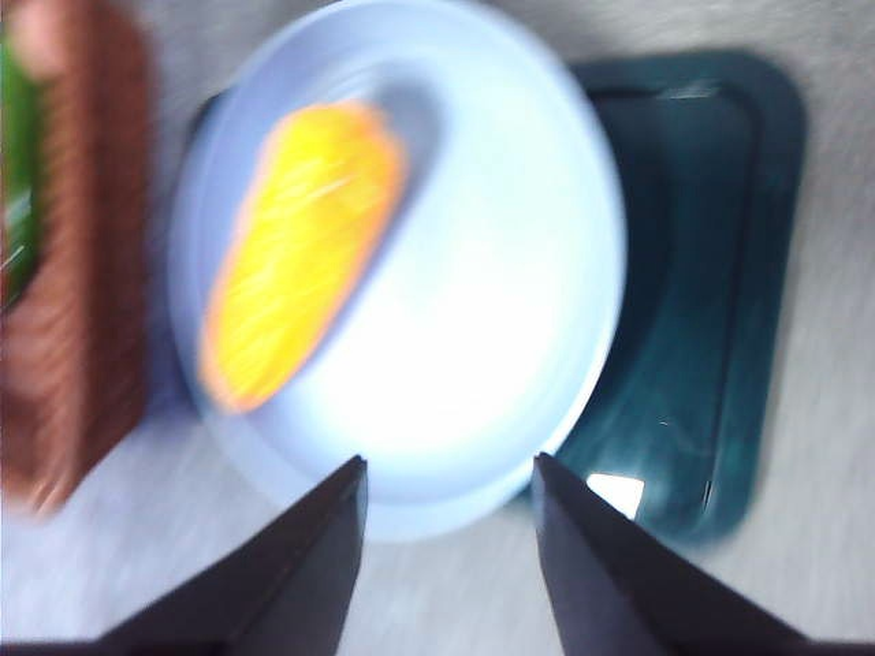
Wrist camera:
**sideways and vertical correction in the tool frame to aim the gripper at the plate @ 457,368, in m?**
0.003 m to the right, 0.031 m down.

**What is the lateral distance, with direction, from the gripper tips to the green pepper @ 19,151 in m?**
0.234 m to the left.

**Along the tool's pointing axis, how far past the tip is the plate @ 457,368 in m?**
0.116 m.

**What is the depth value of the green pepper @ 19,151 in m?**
0.337 m.

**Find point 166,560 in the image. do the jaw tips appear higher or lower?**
Higher.

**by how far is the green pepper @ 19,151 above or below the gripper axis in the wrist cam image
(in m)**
0.040 m up.

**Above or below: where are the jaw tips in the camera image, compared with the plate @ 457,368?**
Below.

